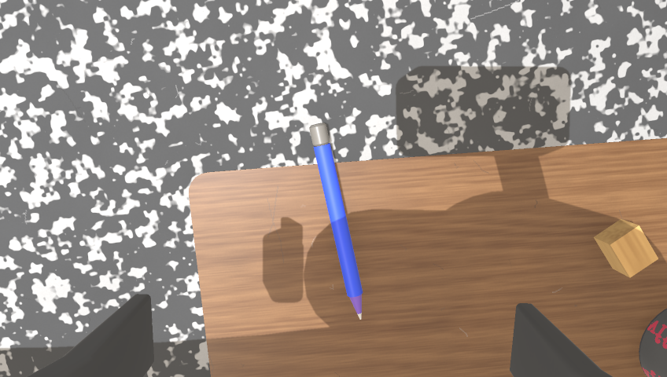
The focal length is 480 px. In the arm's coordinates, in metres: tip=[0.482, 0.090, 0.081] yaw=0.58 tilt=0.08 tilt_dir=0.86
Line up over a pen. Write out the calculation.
Pen: at (337, 214)
Where the gripper would land: (316, 216)
Error right in the picture ≈ 0.009 m
Error up in the picture ≈ 0.003 m
Picture right, in the arm's axes = (cos(yaw), sin(yaw)) = (cos(0.58), sin(0.58)) = (0.836, 0.548)
Picture up, in the arm's axes = (-sin(yaw), cos(yaw)) = (-0.548, 0.836)
Move = error right · picture right + error up · picture up = 0.009 · (0.836, 0.548) + 0.003 · (-0.548, 0.836) = (0.006, 0.007) m
Goal = tip + move = (0.482, 0.090) + (0.006, 0.007) = (0.488, 0.097) m
Distance to move = √(0.006² + 0.007²) = 0.009 m
Lined up before the move (within 0.02 m)? 0.009 < 0.02, so yes
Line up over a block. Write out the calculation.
Block: at (626, 247)
Where the gripper would land: (316, 216)
Error right in the picture ≈ 0.155 m
Error up in the picture ≈ -0.012 m
Picture right, in the arm's axes = (cos(yaw), sin(yaw)) = (cos(0.58), sin(0.58)) = (0.836, 0.548)
Picture up, in the arm's axes = (-sin(yaw), cos(yaw)) = (-0.548, 0.836)
Move = error right · picture right + error up · picture up = 0.155 · (0.836, 0.548) + (-0.012) · (-0.548, 0.836) = (0.136, 0.075) m
Goal = tip + move = (0.482, 0.090) + (0.136, 0.075) = (0.618, 0.165) m
Distance to move = √(0.136² + 0.075²) = 0.155 m
Lined up before the move (within 0.02 m)? 0.155 ≥ 0.02, so no
